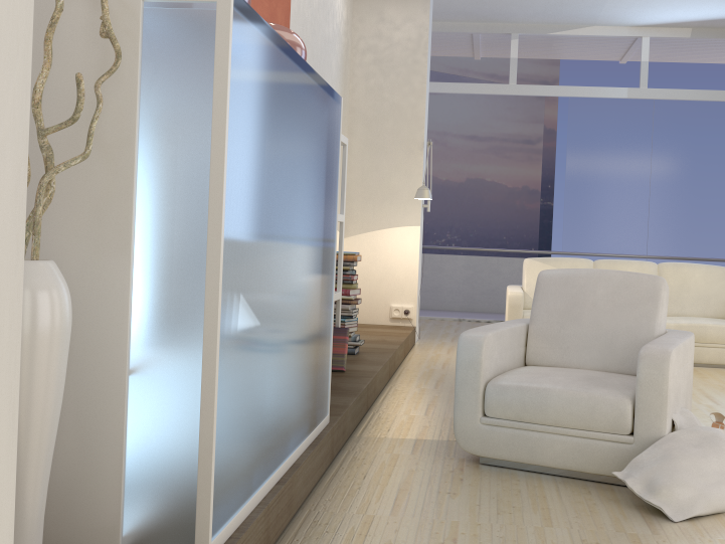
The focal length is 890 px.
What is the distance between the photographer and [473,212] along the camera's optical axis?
16.6m

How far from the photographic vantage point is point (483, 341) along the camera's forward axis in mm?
3863

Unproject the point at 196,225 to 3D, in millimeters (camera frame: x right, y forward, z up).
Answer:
(-402, 2193, 113)

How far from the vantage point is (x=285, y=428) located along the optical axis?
9.85 ft

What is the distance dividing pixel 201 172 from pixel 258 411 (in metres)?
0.80

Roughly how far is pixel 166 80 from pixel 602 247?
8929mm

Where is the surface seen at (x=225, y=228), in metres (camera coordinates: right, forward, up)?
(-0.34, 2.21, 0.11)

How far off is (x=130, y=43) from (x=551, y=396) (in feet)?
7.51

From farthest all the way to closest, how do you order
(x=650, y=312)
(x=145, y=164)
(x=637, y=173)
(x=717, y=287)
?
(x=637, y=173) > (x=717, y=287) > (x=650, y=312) > (x=145, y=164)

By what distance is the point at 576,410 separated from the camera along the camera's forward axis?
12.0ft

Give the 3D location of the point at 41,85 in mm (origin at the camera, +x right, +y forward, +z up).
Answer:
(-731, 2070, 425)

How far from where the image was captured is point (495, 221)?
16909 mm

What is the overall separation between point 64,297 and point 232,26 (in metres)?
0.76

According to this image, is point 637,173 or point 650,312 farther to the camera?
point 637,173

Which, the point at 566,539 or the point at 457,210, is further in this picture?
the point at 457,210

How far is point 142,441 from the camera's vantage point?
7.32 feet

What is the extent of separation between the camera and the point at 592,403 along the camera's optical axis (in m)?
3.62

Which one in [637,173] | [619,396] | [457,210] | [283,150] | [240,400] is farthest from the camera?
[457,210]

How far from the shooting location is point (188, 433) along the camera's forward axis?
2.21 metres

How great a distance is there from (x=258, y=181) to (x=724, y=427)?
3057 mm

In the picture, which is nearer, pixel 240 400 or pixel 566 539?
pixel 240 400

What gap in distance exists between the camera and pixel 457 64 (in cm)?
1675

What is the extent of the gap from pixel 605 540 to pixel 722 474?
72cm
